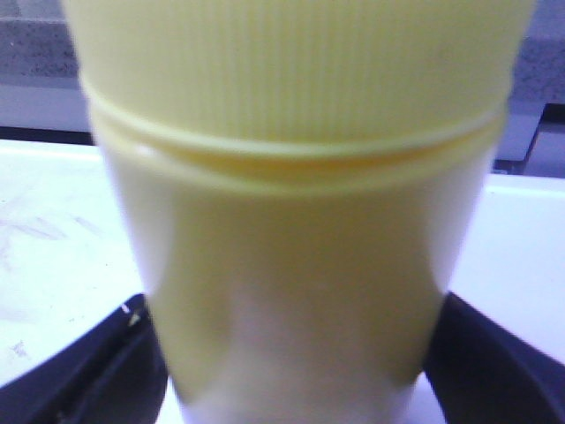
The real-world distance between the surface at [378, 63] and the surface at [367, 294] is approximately 1.5 inches.
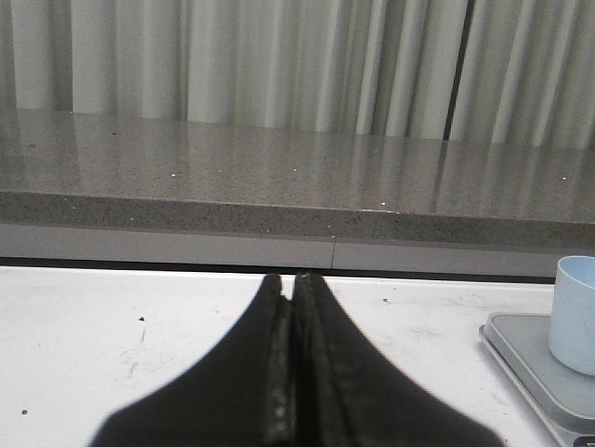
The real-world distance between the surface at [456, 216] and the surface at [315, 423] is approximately 21.9 inches.
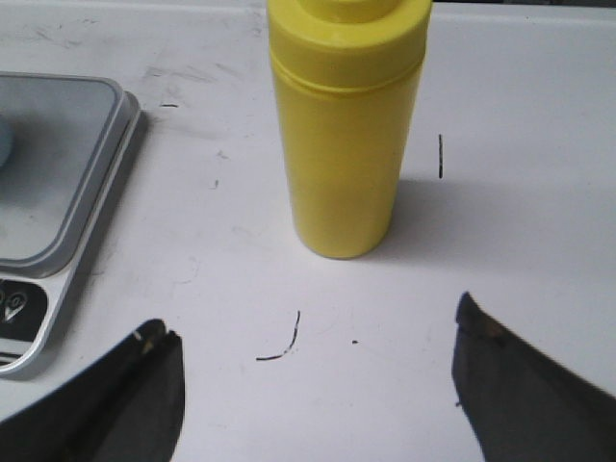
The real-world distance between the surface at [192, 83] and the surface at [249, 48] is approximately 2.3 inches.
